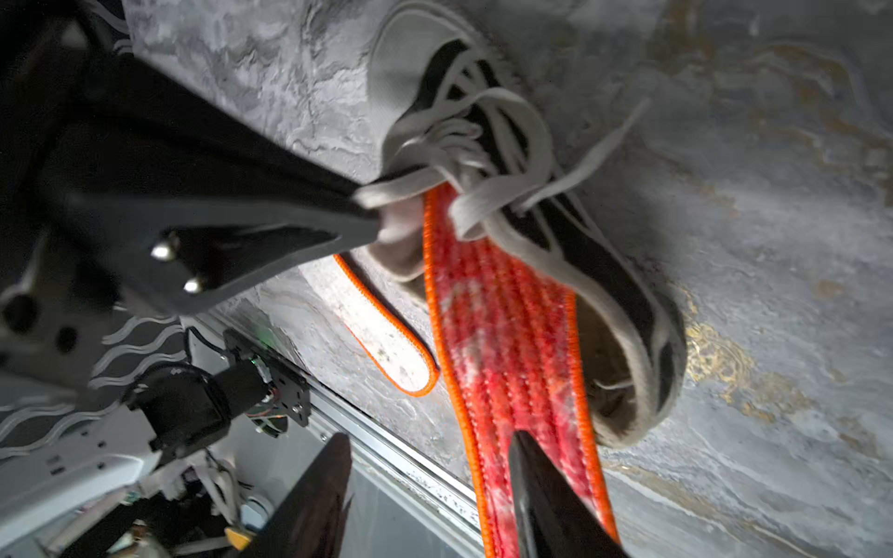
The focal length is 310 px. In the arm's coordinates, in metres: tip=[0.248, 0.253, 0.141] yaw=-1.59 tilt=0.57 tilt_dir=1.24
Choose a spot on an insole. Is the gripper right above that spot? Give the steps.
Insole: at (506, 314)
Where the gripper would land: (491, 371)
Error right in the image ≈ 0.001 m
Error up in the image ≈ 0.020 m
Image right, in the arm's axes = (cos(yaw), sin(yaw)) = (cos(-1.59), sin(-1.59)) = (-0.019, -1.000)
Image up, in the arm's axes = (-sin(yaw), cos(yaw)) = (1.000, -0.019)
Move = error right * image right + error up * image up = 0.001 * (-0.019, -1.000) + 0.020 * (1.000, -0.019) = (0.020, -0.001) m
Target = tip + move = (0.248, 0.253) + (0.020, -0.001) = (0.268, 0.252) m
Distance to move = sqrt(0.020^2 + (-0.001)^2) = 0.02002 m
Lined up (within 0.02 m)? 0.02002 >= 0.02, so no
